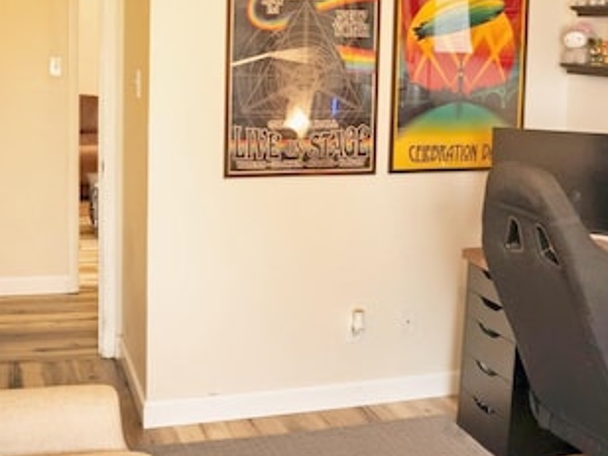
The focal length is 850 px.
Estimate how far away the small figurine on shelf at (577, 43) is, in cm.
366.0
